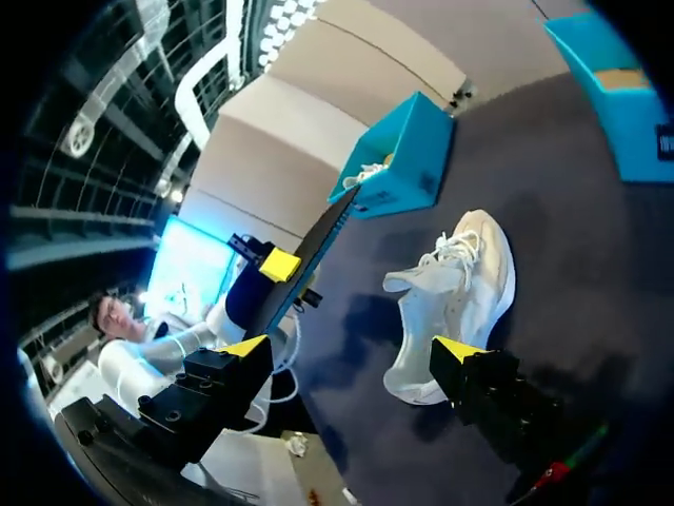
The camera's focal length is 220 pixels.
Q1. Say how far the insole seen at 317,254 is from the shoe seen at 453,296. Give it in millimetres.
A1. 149 mm

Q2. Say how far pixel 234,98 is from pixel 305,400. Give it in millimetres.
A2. 2084 mm

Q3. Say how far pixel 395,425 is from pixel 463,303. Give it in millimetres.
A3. 259 mm

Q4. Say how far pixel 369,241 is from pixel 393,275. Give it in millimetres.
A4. 458 mm

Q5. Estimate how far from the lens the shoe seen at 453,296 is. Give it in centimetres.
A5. 21.2 cm

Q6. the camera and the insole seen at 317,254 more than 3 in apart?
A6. Yep

